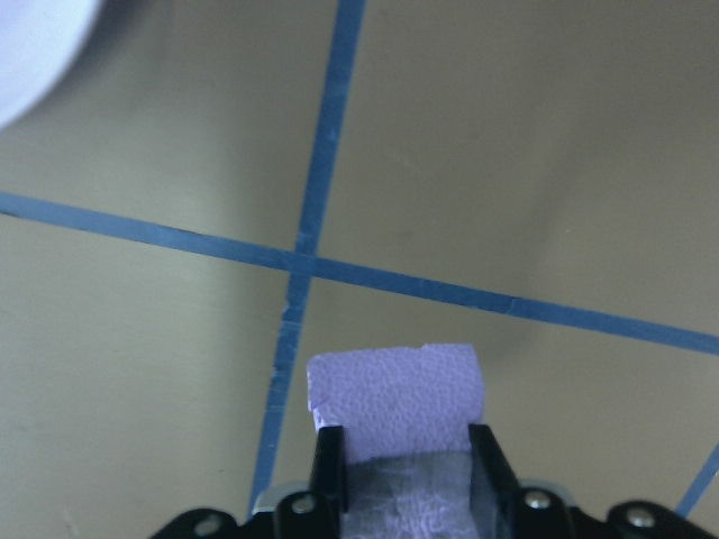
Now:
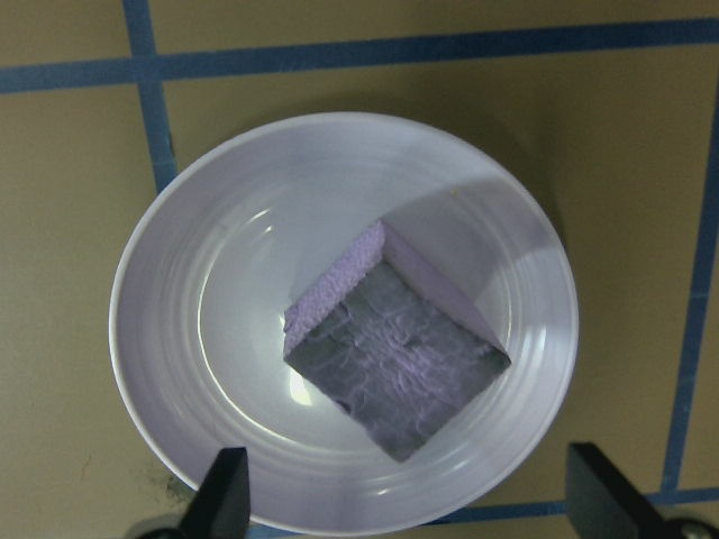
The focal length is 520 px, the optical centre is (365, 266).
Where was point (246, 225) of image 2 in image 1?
out of view
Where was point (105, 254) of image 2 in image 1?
out of view
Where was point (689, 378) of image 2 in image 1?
[343, 93]
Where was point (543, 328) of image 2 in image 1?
out of view
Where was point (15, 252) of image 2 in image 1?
out of view
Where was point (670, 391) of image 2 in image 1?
[318, 104]
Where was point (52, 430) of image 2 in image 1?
out of view
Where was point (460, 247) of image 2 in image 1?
out of view
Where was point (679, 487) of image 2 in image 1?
[318, 254]
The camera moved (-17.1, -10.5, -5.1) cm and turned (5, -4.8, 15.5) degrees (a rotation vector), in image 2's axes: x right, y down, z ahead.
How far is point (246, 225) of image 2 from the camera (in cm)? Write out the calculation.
In image 1: out of view, so can't triangulate
Depth ≈ 22.1 cm
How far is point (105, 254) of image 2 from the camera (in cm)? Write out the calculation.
In image 1: out of view, so can't triangulate
Depth ≈ 22.9 cm
